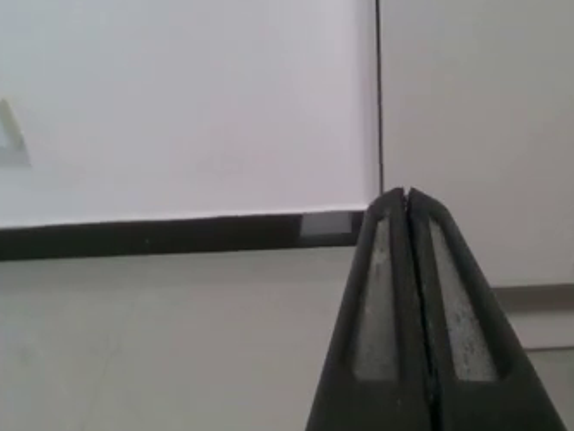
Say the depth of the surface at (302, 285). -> 0.862 metres
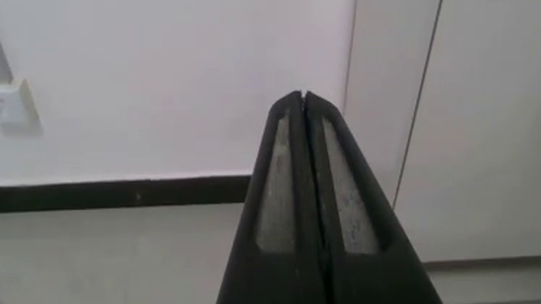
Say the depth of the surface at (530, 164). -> 0.564 metres
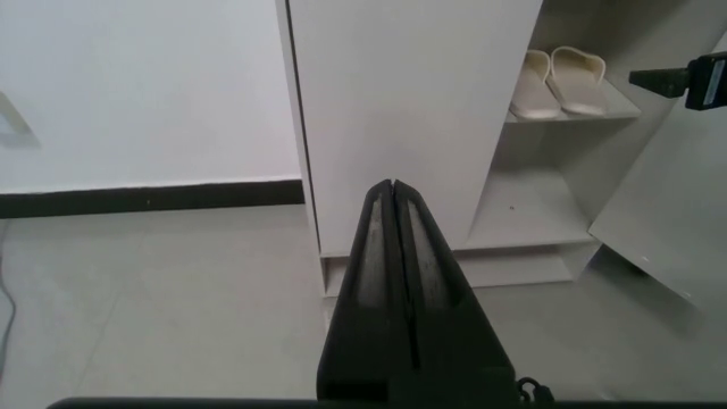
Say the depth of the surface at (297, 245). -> 0.739 metres
